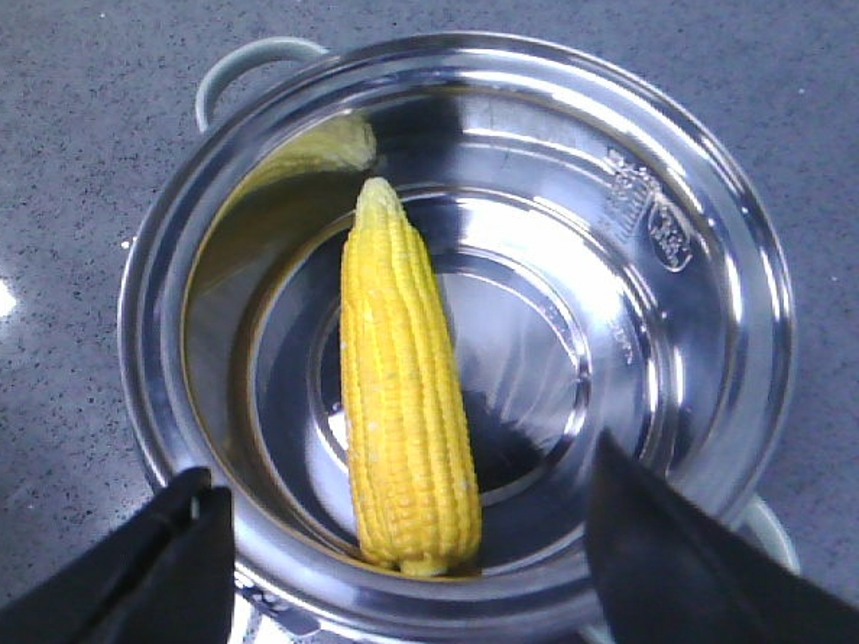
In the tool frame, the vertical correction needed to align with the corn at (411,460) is 0.073 m down.
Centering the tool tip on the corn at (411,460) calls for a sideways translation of 0.003 m to the right.
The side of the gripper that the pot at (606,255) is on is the right.
